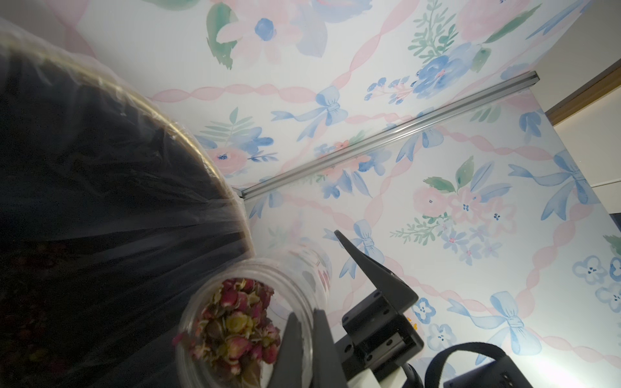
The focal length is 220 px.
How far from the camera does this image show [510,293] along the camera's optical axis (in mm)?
569

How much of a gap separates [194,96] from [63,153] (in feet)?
0.835

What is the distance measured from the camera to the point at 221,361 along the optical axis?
110mm

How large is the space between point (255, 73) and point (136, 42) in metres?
0.157

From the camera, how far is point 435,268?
0.629 metres

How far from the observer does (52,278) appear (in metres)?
0.220

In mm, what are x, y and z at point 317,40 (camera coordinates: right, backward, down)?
(18, -341, -231)

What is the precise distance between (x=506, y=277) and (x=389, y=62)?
1.975 ft

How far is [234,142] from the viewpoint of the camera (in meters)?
0.518

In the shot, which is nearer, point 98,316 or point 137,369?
point 137,369

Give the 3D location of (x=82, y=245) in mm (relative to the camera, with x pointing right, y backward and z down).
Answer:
(-225, -218, 45)

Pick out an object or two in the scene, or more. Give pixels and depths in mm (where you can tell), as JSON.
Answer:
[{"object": "bin", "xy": [83, 151], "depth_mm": 150}, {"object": "clear jar", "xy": [304, 269]}, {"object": "plastic liner", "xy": [214, 214], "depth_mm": 200}]

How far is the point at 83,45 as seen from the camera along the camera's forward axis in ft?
0.825

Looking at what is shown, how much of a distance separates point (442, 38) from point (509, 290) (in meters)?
0.604

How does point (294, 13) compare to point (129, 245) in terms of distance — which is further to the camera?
point (294, 13)

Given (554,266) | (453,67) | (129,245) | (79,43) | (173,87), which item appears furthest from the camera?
(554,266)

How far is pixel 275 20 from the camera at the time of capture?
0.963 feet

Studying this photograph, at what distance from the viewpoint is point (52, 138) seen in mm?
133
